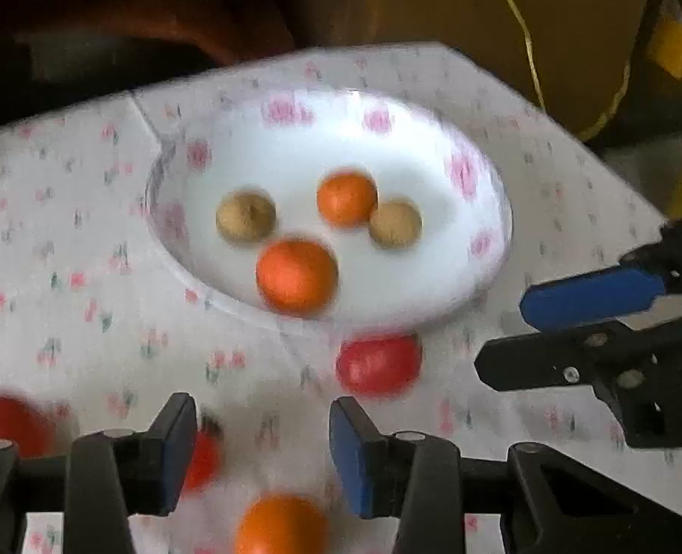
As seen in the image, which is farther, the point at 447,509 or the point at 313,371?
the point at 313,371

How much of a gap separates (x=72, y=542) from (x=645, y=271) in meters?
0.189

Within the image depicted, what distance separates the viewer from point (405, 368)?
0.222 metres

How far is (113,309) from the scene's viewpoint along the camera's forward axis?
0.244 m

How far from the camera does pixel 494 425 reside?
8.97 inches

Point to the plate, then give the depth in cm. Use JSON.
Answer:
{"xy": [437, 299], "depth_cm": 24.9}

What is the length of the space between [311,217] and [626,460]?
198 millimetres

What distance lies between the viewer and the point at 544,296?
0.208 m

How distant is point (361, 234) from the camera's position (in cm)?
28.7

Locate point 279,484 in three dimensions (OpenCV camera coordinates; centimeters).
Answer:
(-2.2, 7.9, 20.2)

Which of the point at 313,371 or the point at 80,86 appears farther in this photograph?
the point at 80,86

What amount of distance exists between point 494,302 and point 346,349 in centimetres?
9.1

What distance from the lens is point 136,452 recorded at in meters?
0.103

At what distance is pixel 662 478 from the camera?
214mm

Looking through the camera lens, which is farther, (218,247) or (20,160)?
(20,160)

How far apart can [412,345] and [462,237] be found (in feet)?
0.265

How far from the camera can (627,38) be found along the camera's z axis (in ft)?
2.024

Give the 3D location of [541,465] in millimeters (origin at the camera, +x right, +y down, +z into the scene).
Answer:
(36, 33, 89)
